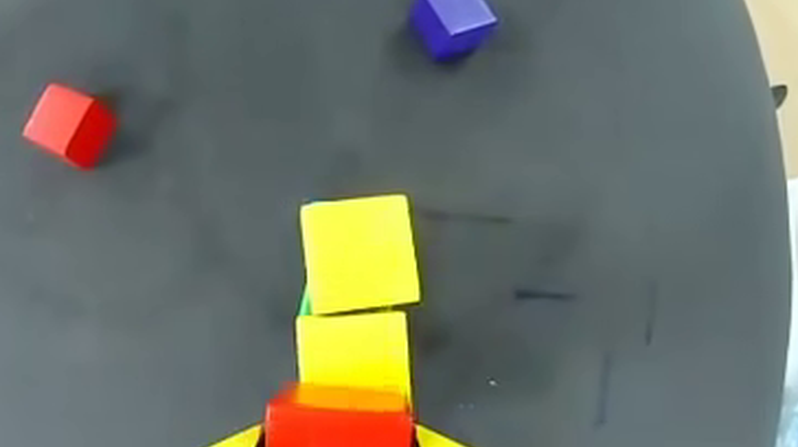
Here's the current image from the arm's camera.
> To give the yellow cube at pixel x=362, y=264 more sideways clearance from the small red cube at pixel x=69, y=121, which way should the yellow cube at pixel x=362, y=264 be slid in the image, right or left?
right
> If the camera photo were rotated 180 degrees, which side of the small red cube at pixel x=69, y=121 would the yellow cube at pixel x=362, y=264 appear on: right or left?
left
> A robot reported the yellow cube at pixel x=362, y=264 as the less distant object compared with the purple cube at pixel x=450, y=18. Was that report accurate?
yes
